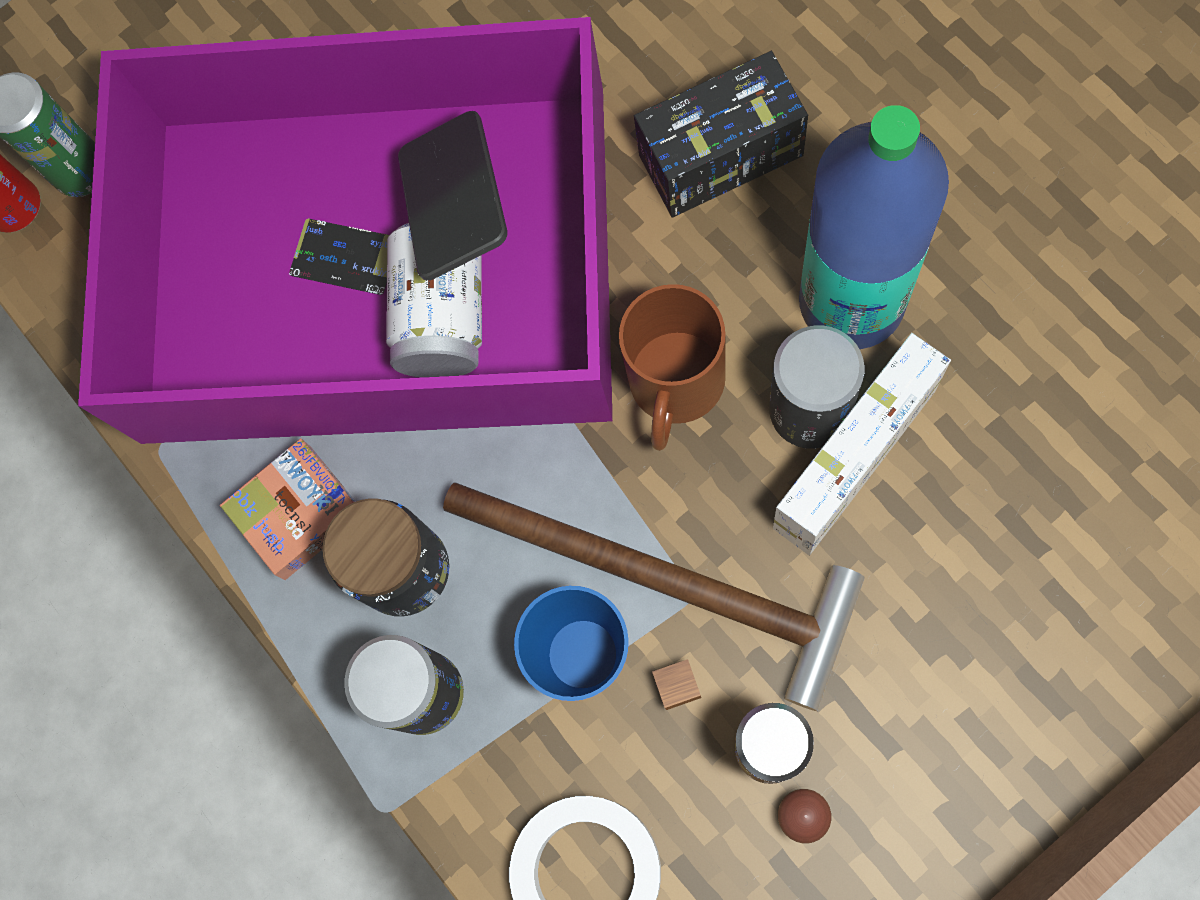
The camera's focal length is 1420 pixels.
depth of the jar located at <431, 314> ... 112.2 cm
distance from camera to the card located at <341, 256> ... 122.3 cm
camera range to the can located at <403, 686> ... 101.1 cm
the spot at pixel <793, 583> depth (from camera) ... 112.7 cm
